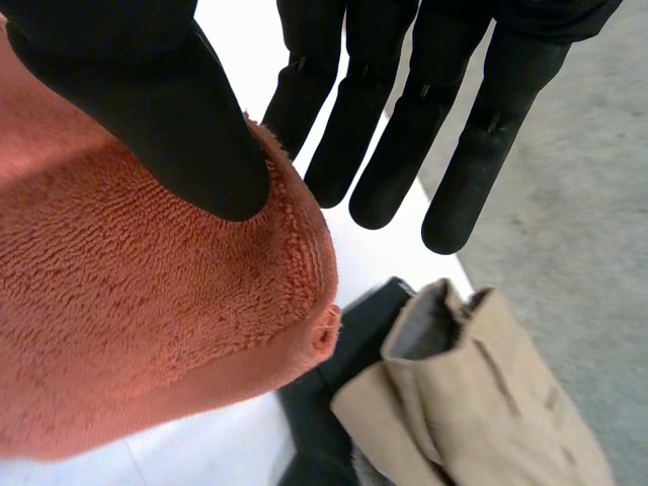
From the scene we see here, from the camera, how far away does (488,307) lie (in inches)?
10.84

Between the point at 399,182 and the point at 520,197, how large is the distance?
0.526 meters

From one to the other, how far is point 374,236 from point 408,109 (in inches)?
14.80

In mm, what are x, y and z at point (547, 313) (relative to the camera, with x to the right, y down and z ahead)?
(341, 111, 596)

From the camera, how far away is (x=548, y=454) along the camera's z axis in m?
0.211

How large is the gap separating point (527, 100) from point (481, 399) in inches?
6.30

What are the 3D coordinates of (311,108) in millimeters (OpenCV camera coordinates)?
(-3, -43, 131)

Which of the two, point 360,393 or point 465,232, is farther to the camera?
point 360,393

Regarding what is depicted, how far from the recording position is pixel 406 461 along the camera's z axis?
21.4 centimetres

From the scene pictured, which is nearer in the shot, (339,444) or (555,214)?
(339,444)

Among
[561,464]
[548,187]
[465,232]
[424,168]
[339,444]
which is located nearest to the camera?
[465,232]

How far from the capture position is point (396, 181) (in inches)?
5.06

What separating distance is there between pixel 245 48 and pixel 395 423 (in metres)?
0.445

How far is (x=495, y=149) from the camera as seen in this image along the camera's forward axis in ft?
0.376

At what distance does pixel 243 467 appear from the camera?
280mm

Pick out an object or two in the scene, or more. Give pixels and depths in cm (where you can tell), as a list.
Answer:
- beige garment [475, 406]: 20.6 cm
- towel [133, 335]

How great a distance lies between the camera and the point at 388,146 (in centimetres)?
12.8

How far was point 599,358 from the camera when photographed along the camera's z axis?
1.821ft
